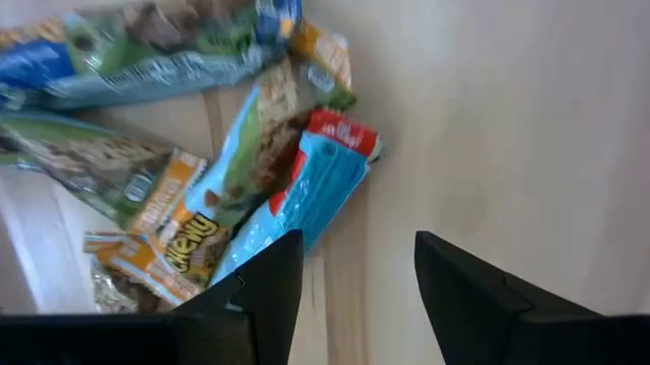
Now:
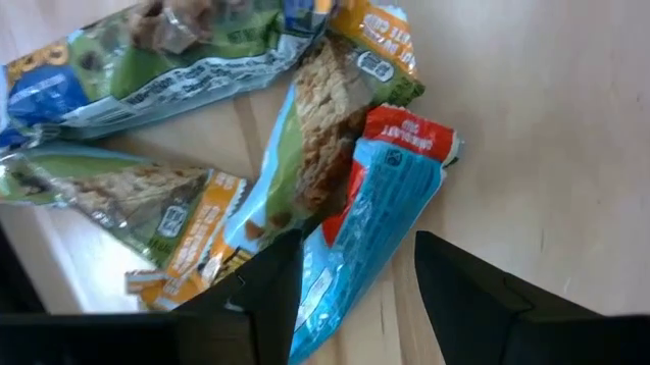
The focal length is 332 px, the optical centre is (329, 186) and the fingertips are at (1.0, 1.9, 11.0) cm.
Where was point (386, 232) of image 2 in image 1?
[320, 207]
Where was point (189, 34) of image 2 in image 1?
[175, 32]
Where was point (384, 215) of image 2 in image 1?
[319, 193]
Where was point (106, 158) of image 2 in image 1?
[81, 128]
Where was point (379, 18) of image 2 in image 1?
[327, 44]
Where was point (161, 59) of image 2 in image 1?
[148, 49]
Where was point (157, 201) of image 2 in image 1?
[126, 170]
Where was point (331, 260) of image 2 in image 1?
[274, 228]
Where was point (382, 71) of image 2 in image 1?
[325, 83]
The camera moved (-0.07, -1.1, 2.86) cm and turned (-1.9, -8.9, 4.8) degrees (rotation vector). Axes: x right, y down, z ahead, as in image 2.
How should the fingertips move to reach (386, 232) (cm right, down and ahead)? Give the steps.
Match in image 1: (320, 207)
Lens distortion: small
Corrected for the turn = (320, 207) rotated by (1.9, 8.9, -4.8) degrees = (373, 195)
Parallax in y = 195 − 232 = -37 px
Pixels from centre = 195 − 186 = 9 px
Depth = (focal length × move down − pixels from centre × move ahead) / parallax = (332 × (-1.1) − 9 × 2.86) / (-37) = (-365.2 − 25.74) / (-37) = -390.94 / (-37) = 10.6 cm
Right of the camera = (x − centre x) × depth / focal length = (386 − 329) × 10.6 / 332 = 1.8 cm
Down from the camera = (y − centre y) × depth / focal length = (232 − 186) × 10.6 / 332 = 1.5 cm
From the fingertips = (right, down, depth) − fingertips = (1.8, 1.5, 10.6) − (1.0, 1.9, 11.0) = (0.8, -0.4, -0.4) cm
Between the fingers? yes
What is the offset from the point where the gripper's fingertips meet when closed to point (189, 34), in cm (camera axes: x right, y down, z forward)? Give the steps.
Match in image 1: (175, 32)
Lens distortion: small
Corrected for the turn = (175, 32) rotated by (1.9, 8.9, -4.8) degrees = (220, 39)
Parallax in x = 220 − 189 = 31 px
Pixels from centre = 220 − 329 = -109 px
Depth = (focal length × move right − pixels from centre × move ahead) / parallax = (332 × (-0.07) − (-109) × 2.86) / 31 = (-23.24 − (-311.74)) / 31 = 288.5 / 31 = 9.3 cm
Right of the camera = (x − centre x) × depth / focal length = (189 − 329) × 9.3 / 332 = -3.9 cm
Down from the camera = (y − centre y) × depth / focal length = (34 − 186) × 9.3 / 332 = -4.3 cm
From the fingertips = (right, down, depth) − fingertips = (-3.9, -4.3, 9.3) − (1.0, 1.9, 11.0) = (-4.9, -6.2, -1.7) cm
Between the fingers? no
